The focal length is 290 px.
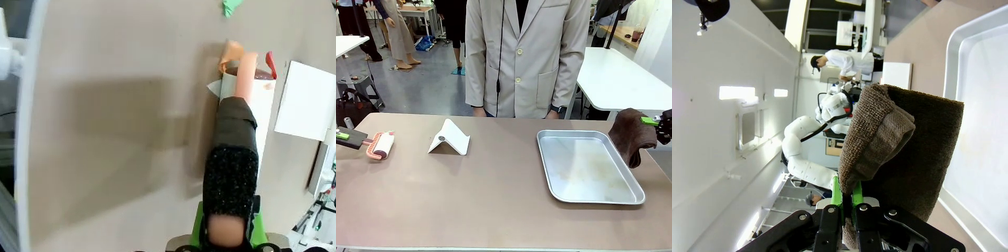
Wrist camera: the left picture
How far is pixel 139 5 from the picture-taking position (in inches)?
6.26

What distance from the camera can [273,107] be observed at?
36.8 centimetres

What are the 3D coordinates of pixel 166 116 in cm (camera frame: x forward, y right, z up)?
(20.6, -0.2, 0.6)

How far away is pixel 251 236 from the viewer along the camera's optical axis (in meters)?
0.103

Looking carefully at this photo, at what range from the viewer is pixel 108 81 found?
160 millimetres

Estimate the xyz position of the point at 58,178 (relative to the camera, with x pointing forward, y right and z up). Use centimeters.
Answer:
(15.1, -5.9, -2.8)

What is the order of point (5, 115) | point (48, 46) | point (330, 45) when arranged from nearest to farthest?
point (48, 46), point (330, 45), point (5, 115)

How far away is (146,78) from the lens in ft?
0.596

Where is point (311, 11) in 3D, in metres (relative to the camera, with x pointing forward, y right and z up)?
(0.402, 0.222, 0.182)

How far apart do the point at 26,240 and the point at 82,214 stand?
39 millimetres

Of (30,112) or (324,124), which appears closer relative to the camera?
(30,112)

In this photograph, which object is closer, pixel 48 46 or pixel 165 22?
pixel 48 46

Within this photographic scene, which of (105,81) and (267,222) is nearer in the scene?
(105,81)

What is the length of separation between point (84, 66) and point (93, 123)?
3.3 centimetres

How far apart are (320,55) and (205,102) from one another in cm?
39.1

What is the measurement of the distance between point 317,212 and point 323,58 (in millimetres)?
2180

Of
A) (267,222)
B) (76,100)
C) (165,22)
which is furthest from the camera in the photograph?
(267,222)

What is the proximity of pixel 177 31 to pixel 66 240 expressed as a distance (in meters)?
0.152

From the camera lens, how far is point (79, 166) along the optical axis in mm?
161

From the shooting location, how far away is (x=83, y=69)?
5.72 inches

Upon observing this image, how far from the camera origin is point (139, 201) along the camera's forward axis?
0.210m

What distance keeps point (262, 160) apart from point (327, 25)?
0.330 metres

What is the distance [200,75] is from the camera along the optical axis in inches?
8.77
